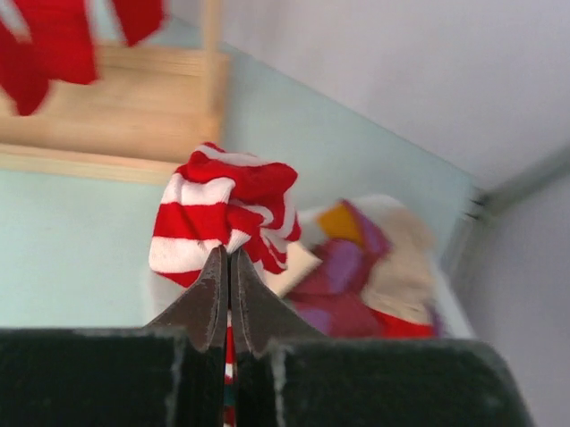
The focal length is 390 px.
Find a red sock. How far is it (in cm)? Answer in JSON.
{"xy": [55, 18], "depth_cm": 37.6}
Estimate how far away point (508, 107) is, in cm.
52.4
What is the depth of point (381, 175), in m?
0.64
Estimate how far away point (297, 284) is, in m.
0.46
